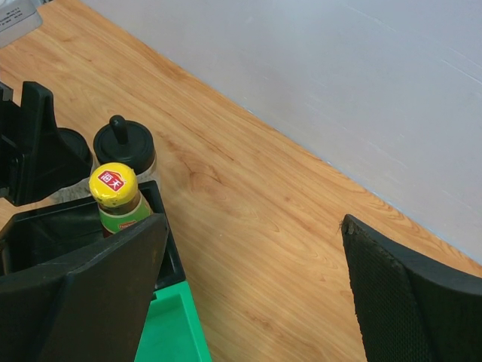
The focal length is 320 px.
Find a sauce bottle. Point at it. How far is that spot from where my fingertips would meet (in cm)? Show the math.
Where the fingertips would meet: at (250, 221), depth ≈ 14.9 cm
Sauce bottle: at (123, 205), depth ≈ 24.9 cm
Forward = object depth - fingertip depth = 24.9 - 14.9 = 10.0 cm
Right of the fingertips ≈ -10.2 cm
Down from the fingertips ≈ 0.1 cm
Distance = sqrt(forward^2 + right^2 + down^2) = sqrt(10.0^2 + (-10.2)^2 + 0.1^2) = 14.3 cm
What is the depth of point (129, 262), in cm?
11.2
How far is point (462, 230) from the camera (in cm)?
47.0
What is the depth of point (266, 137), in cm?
53.2
